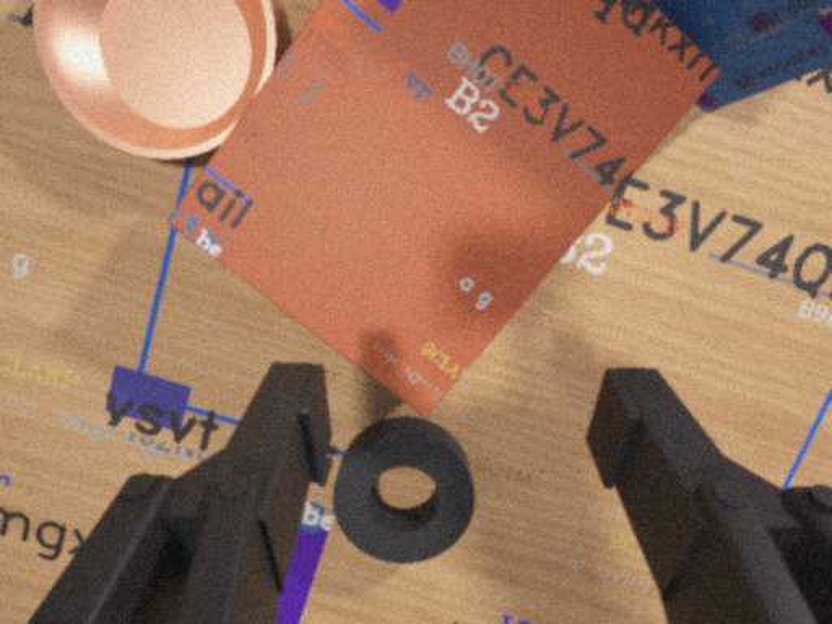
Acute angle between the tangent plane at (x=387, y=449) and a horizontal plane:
0 degrees
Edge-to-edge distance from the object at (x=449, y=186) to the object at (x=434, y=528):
16 millimeters
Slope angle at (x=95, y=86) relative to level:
50 degrees
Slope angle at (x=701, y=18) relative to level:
90 degrees
